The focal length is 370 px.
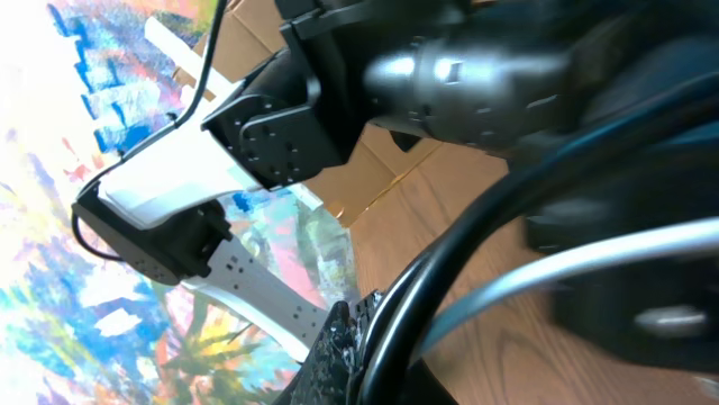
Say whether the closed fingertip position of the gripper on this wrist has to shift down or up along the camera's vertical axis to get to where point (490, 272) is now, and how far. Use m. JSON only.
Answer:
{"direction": "down", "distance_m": 0.078}

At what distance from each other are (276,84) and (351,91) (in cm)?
3.8

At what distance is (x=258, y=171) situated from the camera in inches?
8.20

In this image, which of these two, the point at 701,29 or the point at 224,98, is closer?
the point at 701,29

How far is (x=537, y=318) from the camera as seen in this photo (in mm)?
469

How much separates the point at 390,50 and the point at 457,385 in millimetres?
471

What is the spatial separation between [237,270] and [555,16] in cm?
37.6

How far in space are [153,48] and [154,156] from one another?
797mm

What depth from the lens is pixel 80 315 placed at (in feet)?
3.807

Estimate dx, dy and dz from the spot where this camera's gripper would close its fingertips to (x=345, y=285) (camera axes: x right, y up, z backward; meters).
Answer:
(-0.034, -0.236, -1.082)

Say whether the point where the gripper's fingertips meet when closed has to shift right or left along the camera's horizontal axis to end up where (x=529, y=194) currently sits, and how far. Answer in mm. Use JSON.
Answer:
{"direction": "right", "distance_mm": 43}

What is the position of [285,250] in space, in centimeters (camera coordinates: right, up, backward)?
(-21.4, -15.1, -111.5)

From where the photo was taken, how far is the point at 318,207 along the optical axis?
1.063 metres

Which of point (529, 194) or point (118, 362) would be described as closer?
point (529, 194)

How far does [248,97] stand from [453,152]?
2.593 feet

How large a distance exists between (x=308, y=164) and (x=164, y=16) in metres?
0.892

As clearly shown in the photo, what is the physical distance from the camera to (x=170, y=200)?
0.278 metres

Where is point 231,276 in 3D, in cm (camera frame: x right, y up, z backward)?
(-13.5, -8.2, -39.7)

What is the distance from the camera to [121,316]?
1.181 metres

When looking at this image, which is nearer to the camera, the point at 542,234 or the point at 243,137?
the point at 542,234

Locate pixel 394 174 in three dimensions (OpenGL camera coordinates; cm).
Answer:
(10.8, 7.2, -102.1)

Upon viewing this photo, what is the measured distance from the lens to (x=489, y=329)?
0.510 meters

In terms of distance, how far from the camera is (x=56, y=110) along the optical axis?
91.3 centimetres

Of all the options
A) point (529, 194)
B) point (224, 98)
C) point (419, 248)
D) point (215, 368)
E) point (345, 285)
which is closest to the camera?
point (529, 194)

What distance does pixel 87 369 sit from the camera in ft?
4.056

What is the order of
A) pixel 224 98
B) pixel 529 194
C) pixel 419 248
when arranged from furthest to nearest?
pixel 419 248 > pixel 224 98 > pixel 529 194

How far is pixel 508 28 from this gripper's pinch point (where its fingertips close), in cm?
10.7
